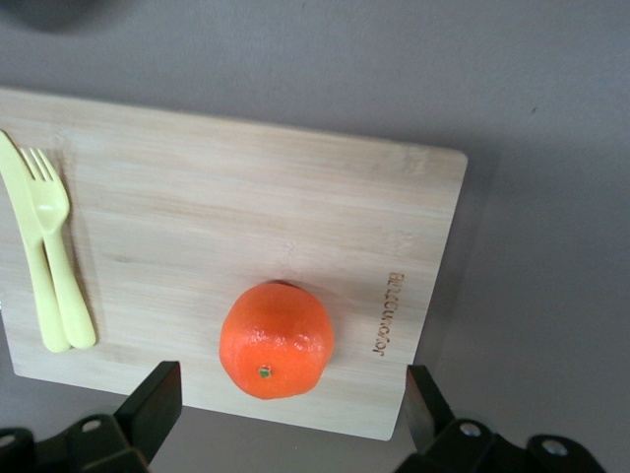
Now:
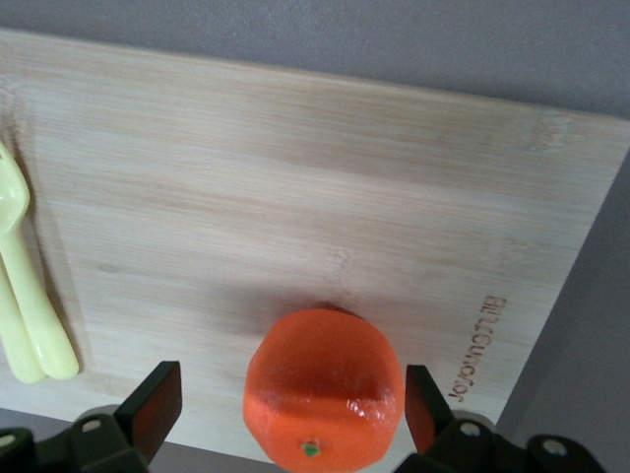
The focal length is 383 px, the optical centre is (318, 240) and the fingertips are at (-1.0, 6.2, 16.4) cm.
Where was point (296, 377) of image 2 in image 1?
[254, 324]
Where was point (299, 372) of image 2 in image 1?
[257, 321]
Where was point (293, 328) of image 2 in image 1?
[254, 294]
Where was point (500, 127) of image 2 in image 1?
[384, 158]
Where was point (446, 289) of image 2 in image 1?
[362, 268]
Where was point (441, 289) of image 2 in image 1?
[359, 268]
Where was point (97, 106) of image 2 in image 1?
[121, 145]
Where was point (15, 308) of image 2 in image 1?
[52, 291]
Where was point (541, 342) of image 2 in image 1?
[433, 306]
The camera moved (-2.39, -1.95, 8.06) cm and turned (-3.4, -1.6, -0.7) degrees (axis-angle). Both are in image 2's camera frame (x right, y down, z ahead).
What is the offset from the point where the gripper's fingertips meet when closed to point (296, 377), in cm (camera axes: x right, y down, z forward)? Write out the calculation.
Match in image 1: (254, 324)
Lens distortion: small
Corrected for the turn = (254, 324) rotated by (3.4, 1.6, 0.7) degrees = (265, 299)
Shift in y = 299 - 377 = -78 px
Pixels from centre = 299 - 240 = 59 px
Depth = (focal length * move down - pixels from centre * move ahead) / shift = (383 * (-1.95) - 59 * 8.06) / (-78) = (-746.85 - 475.54) / (-78) = -1222.39 / (-78) = 15.7 cm
Right of the camera = (x - centre x) * depth / focal length = (296 - 318) * 15.7 / 383 = -0.9 cm
Down from the camera = (y - centre y) * depth / focal length = (377 - 240) * 15.7 / 383 = 5.6 cm
Offset = (right, down, depth) - fingertips = (-0.9, 5.6, 15.7) - (-1.0, 6.2, 16.4) = (0.1, -0.6, -0.7) cm
Between the fingers? yes
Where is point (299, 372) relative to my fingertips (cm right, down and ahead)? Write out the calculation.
Match in image 1: (257, 321)
Lens distortion: small
Corrected for the turn = (257, 321) rotated by (3.4, 1.6, 0.7) degrees = (268, 297)
Shift in y = 297 - 372 = -75 px
Pixels from centre = 297 - 240 = 57 px
Depth = (focal length * move down - pixels from centre * move ahead) / shift = (383 * (-1.95) - 57 * 8.06) / (-75) = (-746.85 - 459.42) / (-75) = -1206.27 / (-75) = 16.1 cm
Right of the camera = (x - centre x) * depth / focal length = (299 - 318) * 16.1 / 383 = -0.8 cm
Down from the camera = (y - centre y) * depth / focal length = (372 - 240) * 16.1 / 383 = 5.5 cm
Offset = (right, down, depth) - fingertips = (-0.8, 5.5, 16.1) - (-1.0, 6.2, 16.4) = (0.2, -0.7, -0.3) cm
Between the fingers? yes
